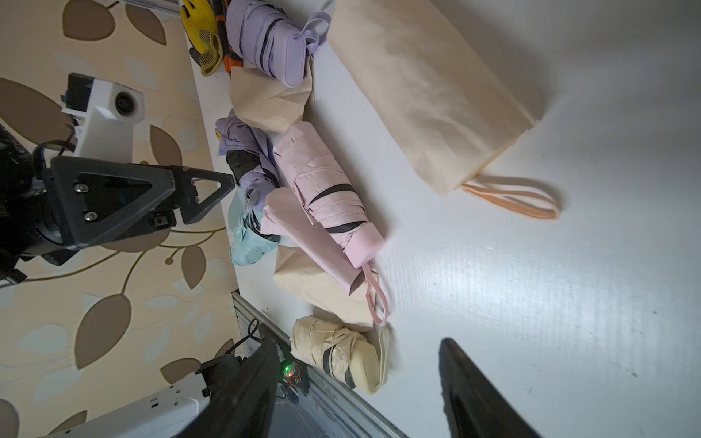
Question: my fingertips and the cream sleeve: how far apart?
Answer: Approx. 0.152 meters

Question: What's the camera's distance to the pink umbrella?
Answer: Approx. 0.246 meters

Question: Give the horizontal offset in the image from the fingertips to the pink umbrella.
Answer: 0.035 meters left

